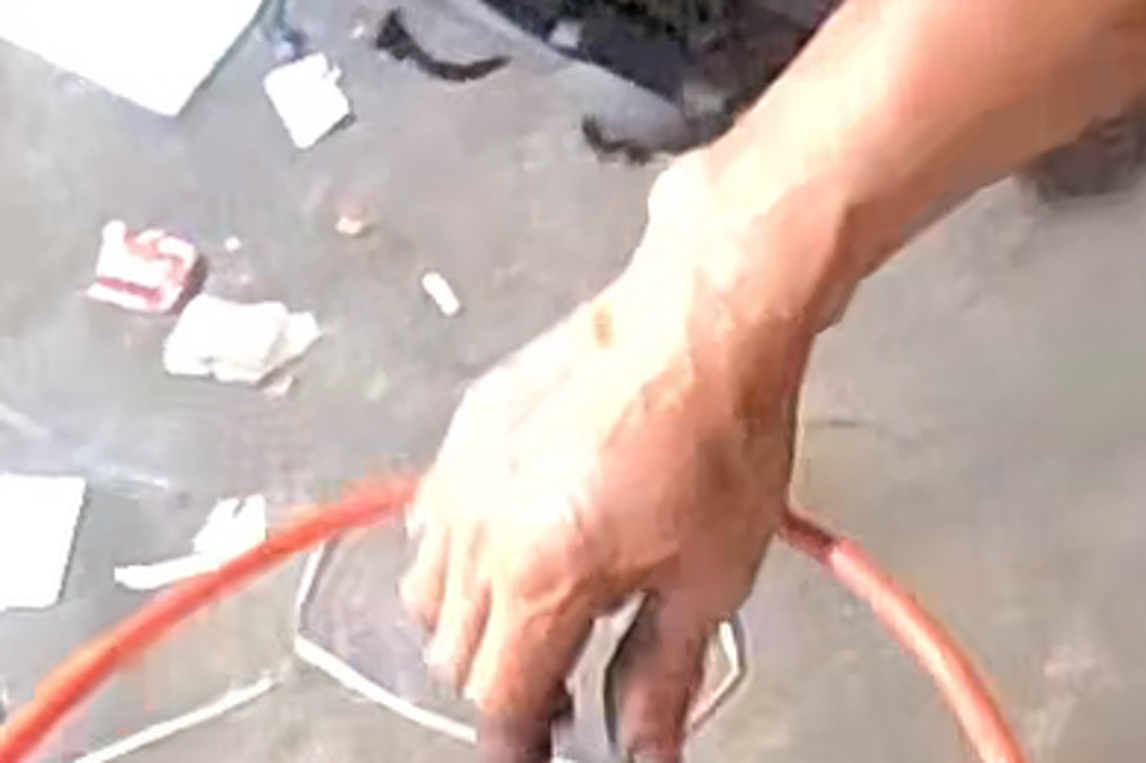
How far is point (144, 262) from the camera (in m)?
1.664
